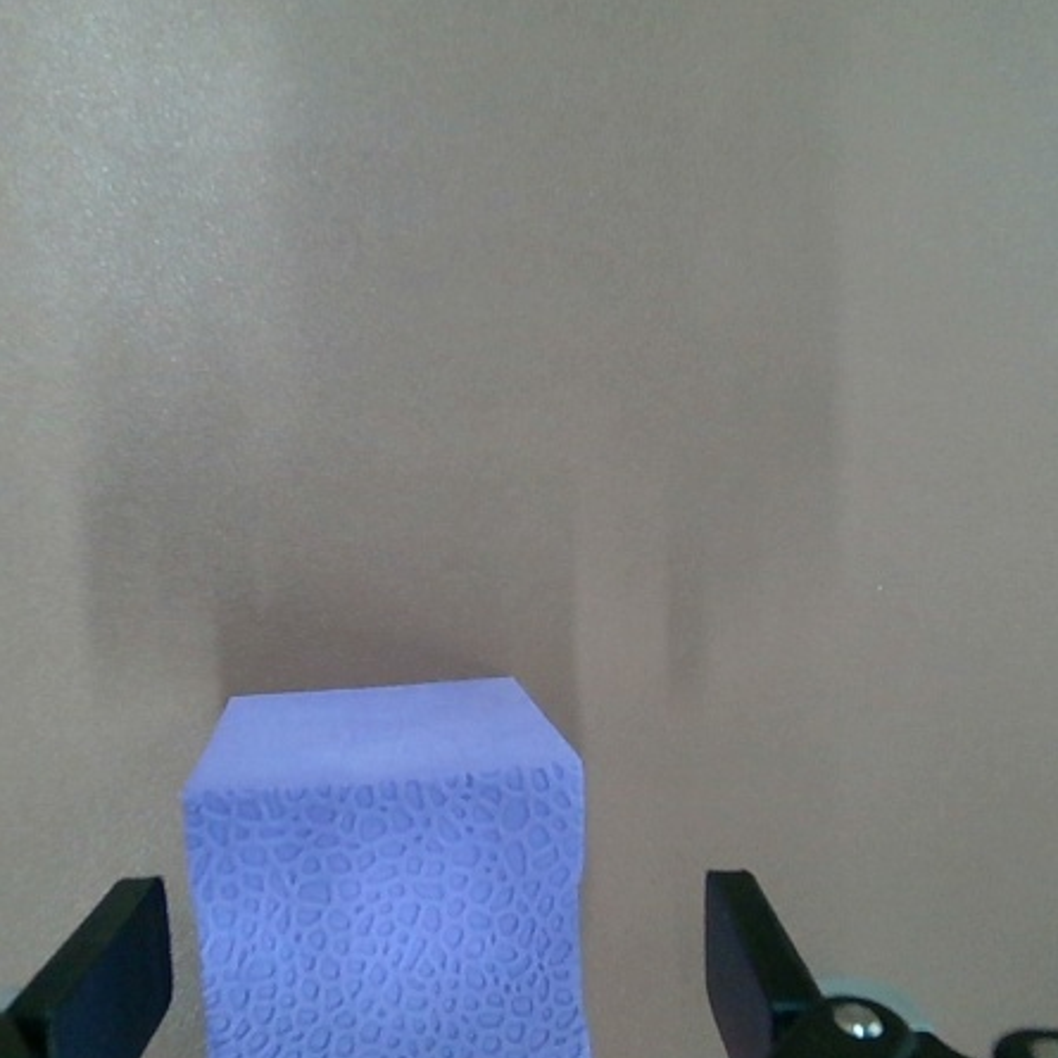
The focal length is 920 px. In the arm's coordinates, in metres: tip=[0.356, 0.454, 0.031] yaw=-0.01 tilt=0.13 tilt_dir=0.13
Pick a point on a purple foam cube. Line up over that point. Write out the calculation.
Purple foam cube: at (383, 838)
Going straight down, the gripper lands at: (437, 890)
Gap right in the picture ≈ -0.009 m
Gap up in the picture ≈ 0.021 m
Picture right, in the arm's axes = (cos(yaw), sin(yaw)) = (cos(-0.01), sin(-0.01)) = (1.000, -0.010)
Picture up, in the arm's axes = (-sin(yaw), cos(yaw)) = (0.010, 1.000)
Move = gap right · picture right + gap up · picture up = -0.009 · (1.000, -0.010) + 0.021 · (0.010, 1.000) = (-0.009, 0.021) m
Goal = tip + move = (0.356, 0.454) + (-0.009, 0.021) = (0.347, 0.475) m
Distance to move = √((-0.009)² + 0.021²) = 0.023 m
Already lined up (within 0.02 m)? 0.023 ≥ 0.02, so no
